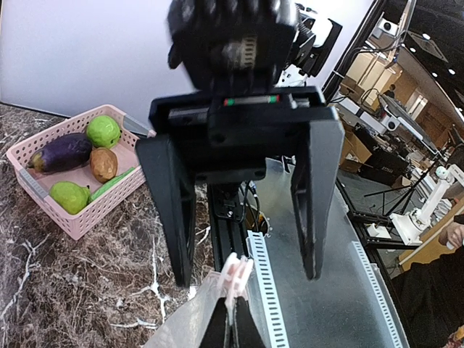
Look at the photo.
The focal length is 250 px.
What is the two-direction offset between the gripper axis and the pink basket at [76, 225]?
Shift 23.5cm left and 11.9cm down.
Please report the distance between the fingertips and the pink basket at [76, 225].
Estimated at 33.7cm.
